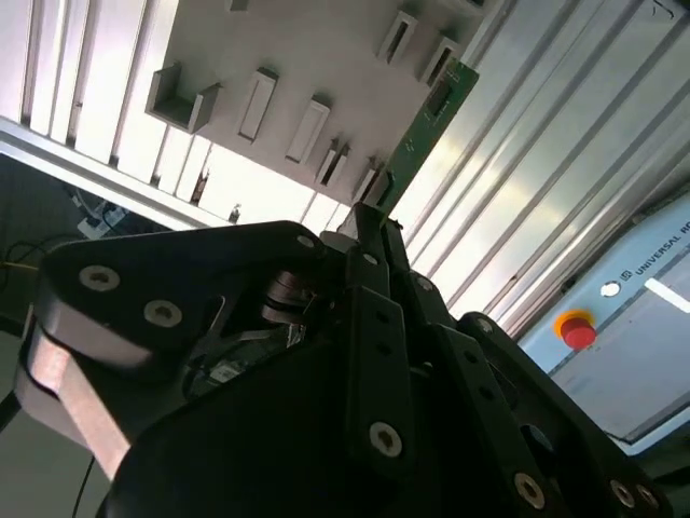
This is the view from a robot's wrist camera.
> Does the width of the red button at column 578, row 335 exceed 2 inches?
no
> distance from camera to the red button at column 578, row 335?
About 39.7 centimetres.
